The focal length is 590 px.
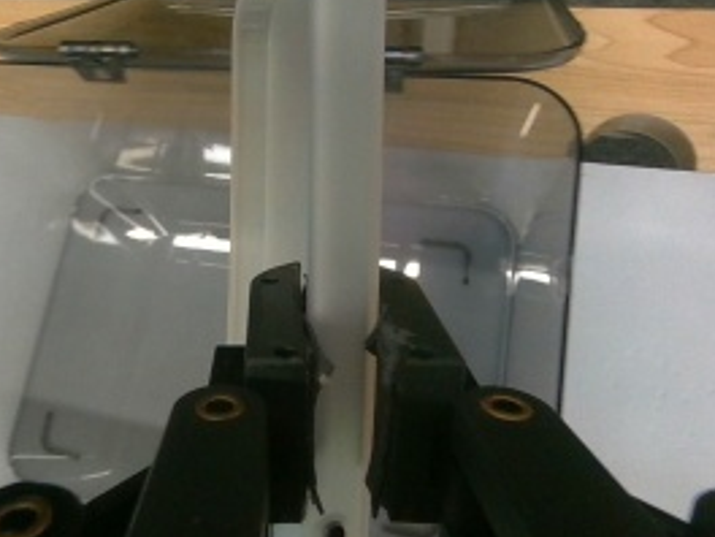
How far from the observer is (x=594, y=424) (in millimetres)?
252

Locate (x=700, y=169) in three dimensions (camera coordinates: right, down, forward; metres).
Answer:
(0.156, -0.045, 0.298)

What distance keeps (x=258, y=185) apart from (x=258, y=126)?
0.018m

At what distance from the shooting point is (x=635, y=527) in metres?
0.057

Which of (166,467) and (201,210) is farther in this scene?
(201,210)

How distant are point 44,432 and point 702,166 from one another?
1.104 feet

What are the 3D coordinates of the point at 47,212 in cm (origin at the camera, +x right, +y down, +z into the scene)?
(-15.8, -2.9, 28.3)

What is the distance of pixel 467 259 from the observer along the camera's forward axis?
275 mm

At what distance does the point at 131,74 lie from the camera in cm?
21.2

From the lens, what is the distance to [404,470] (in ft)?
0.263

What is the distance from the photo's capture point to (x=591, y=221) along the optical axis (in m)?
0.276

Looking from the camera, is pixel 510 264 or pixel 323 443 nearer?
pixel 323 443

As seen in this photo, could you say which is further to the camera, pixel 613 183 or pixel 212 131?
pixel 212 131

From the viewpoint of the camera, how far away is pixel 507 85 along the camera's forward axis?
0.196m

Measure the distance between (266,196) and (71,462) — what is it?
17.8 centimetres

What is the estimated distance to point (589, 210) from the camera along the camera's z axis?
27.8 centimetres

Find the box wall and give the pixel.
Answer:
(545,231)

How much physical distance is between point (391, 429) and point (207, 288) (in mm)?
217
